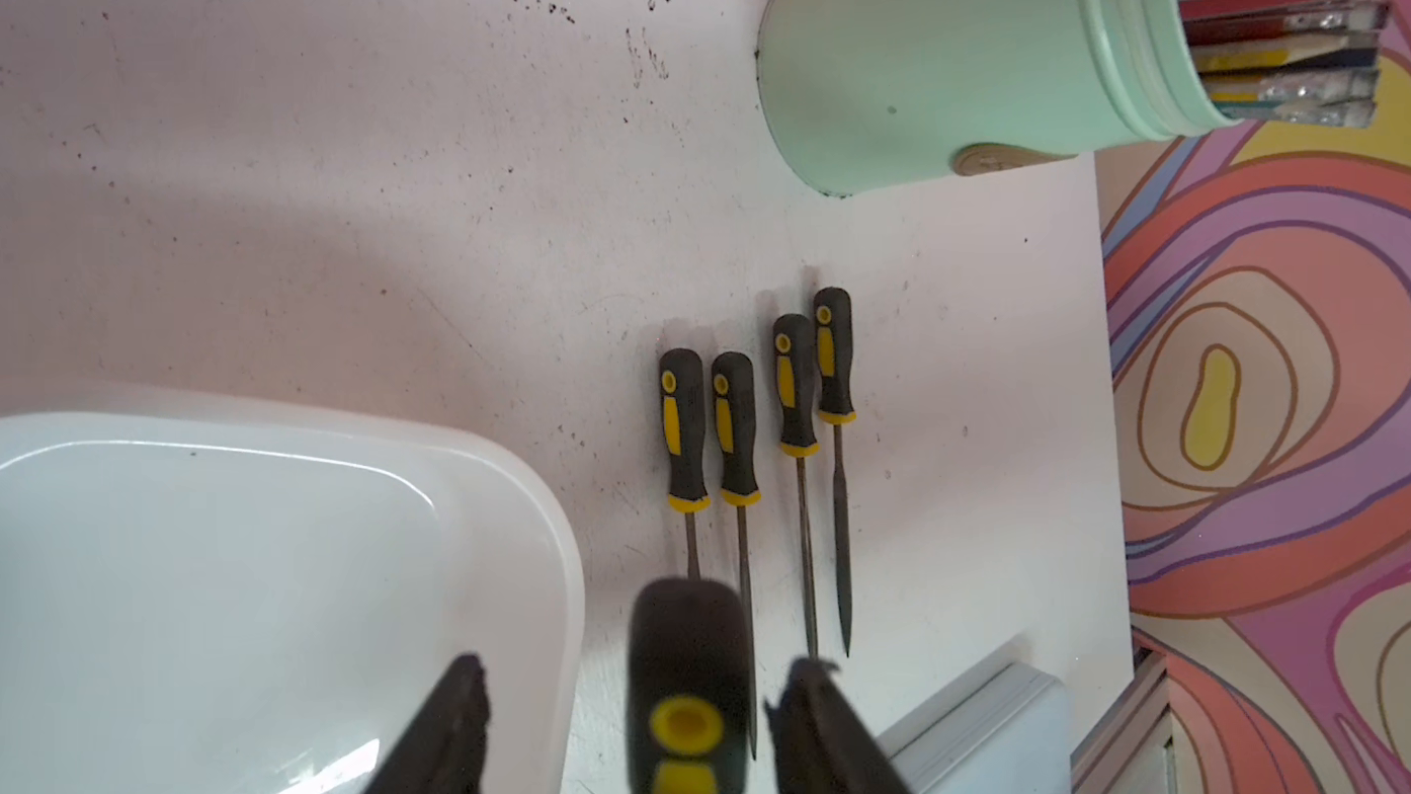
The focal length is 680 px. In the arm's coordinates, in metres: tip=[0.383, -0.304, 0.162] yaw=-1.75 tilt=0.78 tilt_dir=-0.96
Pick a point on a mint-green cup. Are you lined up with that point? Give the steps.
Mint-green cup: pixel (982, 41)
Where the gripper would land, going straight down: (631, 696)
Offset right in the image ≈ 0.176 m
Offset up in the image ≈ 0.145 m
Image right, in the arm's axes = (cos(yaw), sin(yaw)) = (cos(-1.75), sin(-1.75)) = (-0.178, -0.984)
Image up, in the arm's axes = (-sin(yaw), cos(yaw)) = (0.984, -0.178)
Move = offset right × image right + offset up × image up = 0.176 × (-0.178, -0.984) + 0.145 × (0.984, -0.178) = (0.111, -0.199) m
Goal = tip + move = (0.383, -0.304) + (0.111, -0.199) = (0.494, -0.503) m
Distance to move = √(0.111² + (-0.199)²) = 0.228 m
Lined up (within 0.02 m)? 0.228 ≥ 0.02, so no
